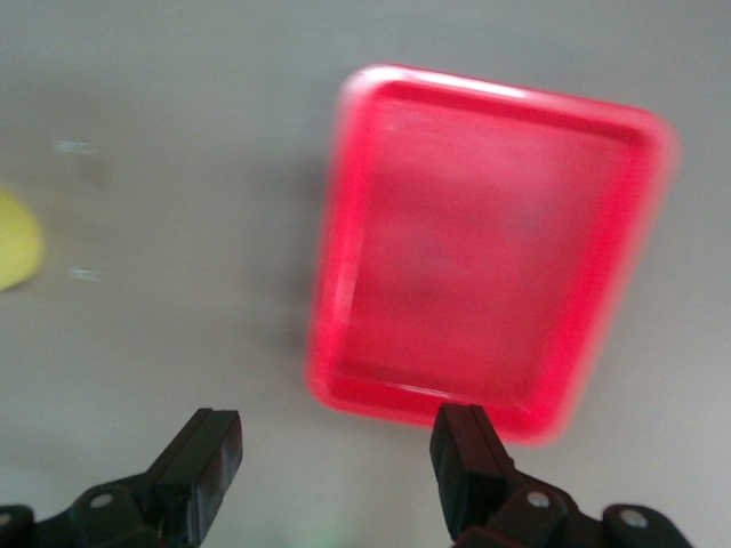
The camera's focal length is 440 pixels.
viewer distance to the red plastic tray at (486, 244): 0.417 meters
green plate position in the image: no green plate in view
